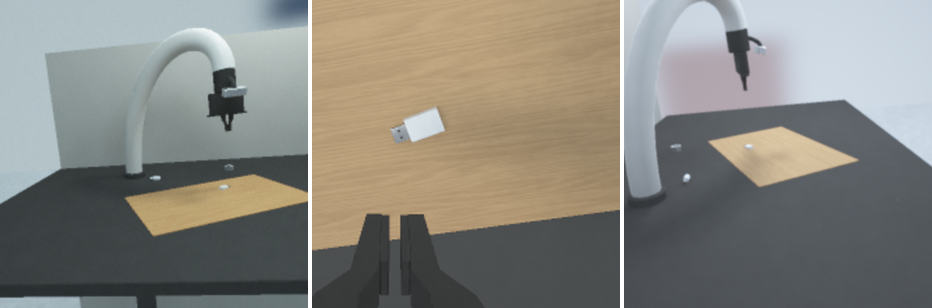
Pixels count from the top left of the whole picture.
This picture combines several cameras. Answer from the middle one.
- Which sits closer to the camera, the plug near (419,126) or the spot at (540,269), in this frame? Reply in plain English.
- The plug near (419,126), I think.
- So is the spot at (502,0) further from the camera than 10 centimetres, would you say? (Y/N)
- Y
- From the camera, how far is the spot at (539,304)? Give it in cm. Reply in plain English.
- Estimated at 37.0 centimetres.
